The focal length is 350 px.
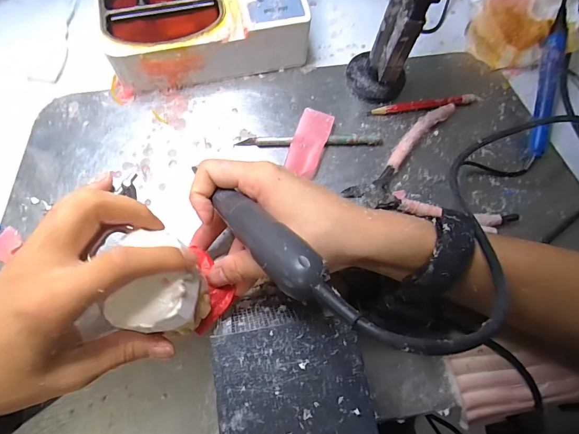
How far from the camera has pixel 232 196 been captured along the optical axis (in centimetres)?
23.6

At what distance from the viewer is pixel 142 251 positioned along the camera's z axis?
7.09 inches

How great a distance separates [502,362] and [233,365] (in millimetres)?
218

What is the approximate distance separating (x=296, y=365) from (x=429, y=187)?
21.7 centimetres

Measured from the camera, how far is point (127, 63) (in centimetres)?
30.8

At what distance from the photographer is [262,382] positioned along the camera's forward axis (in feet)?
0.633

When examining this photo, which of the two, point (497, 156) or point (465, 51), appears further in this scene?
point (465, 51)

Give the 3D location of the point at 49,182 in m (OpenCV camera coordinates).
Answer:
(-0.216, -0.031, 0.309)

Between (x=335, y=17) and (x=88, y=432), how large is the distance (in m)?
0.454

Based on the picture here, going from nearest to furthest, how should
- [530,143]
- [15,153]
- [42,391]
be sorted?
1. [42,391]
2. [15,153]
3. [530,143]

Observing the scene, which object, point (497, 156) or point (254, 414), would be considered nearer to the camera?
point (254, 414)

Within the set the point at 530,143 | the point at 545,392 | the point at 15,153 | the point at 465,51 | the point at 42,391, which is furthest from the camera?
the point at 465,51

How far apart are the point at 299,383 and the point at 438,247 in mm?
114

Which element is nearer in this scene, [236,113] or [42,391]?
[42,391]

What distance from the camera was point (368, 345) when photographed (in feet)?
0.934

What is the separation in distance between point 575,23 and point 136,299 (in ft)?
1.539

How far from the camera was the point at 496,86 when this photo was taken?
0.386m

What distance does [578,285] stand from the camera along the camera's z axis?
22.6 centimetres

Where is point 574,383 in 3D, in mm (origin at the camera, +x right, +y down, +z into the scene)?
(211, 124, 274)

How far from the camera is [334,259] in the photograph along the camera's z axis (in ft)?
0.723

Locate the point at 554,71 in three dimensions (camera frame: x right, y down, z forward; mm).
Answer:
(256, -141, 353)

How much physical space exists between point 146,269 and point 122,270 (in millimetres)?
12

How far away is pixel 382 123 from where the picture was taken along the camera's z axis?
0.354 m
